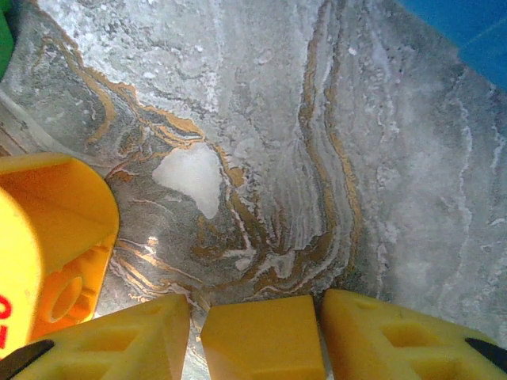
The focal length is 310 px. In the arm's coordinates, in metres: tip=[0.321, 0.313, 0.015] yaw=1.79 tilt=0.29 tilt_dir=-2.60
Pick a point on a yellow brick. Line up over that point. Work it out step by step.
Yellow brick: pixel (261, 348)
Where the gripper would land: (258, 307)
Offset right in the picture: about 0.002 m
Offset up in the picture: about 0.000 m
Picture right, in the arm's axes = (cos(yaw), sin(yaw)) = (cos(1.79), sin(1.79)) = (-0.217, 0.976)
Picture up, in the arm's axes = (-sin(yaw), cos(yaw)) = (-0.976, -0.217)
Move = offset right * picture right + offset up * picture up = 0.002 * (-0.217, 0.976) + 0.000 * (-0.976, -0.217) = (0.000, 0.002) m
Goal = tip + move = (0.321, 0.313) + (0.000, 0.002) = (0.321, 0.315) m
Length of the move = sqrt(0.000^2 + 0.002^2) = 0.002 m
Already lined up (within 0.02 m)? 0.002 < 0.02, so yes
